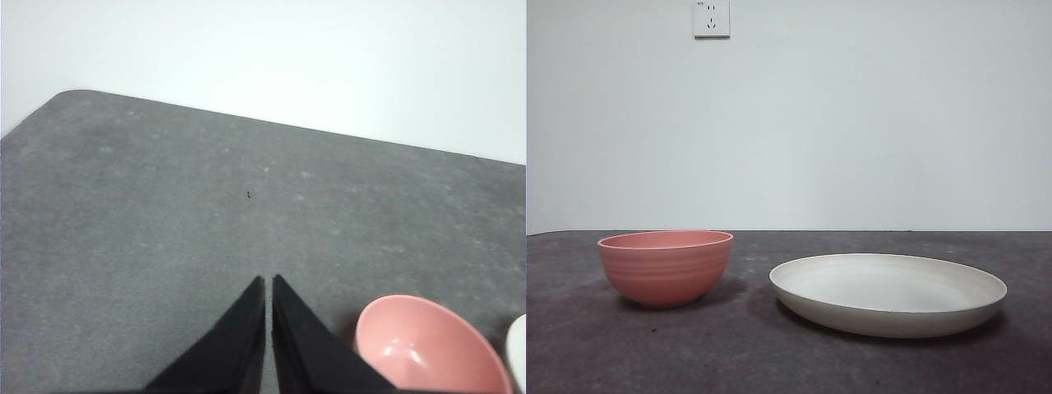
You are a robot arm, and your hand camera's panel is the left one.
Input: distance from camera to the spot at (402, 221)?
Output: The spot at (402, 221) sits about 55 cm away.
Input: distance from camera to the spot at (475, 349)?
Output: The spot at (475, 349) sits about 32 cm away.
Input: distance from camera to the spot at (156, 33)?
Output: The spot at (156, 33) sits about 64 cm away.
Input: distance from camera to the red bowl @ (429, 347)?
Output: The red bowl @ (429, 347) sits about 34 cm away.
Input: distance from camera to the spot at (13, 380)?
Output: The spot at (13, 380) sits about 26 cm away.
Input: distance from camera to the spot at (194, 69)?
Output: The spot at (194, 69) sits about 68 cm away.
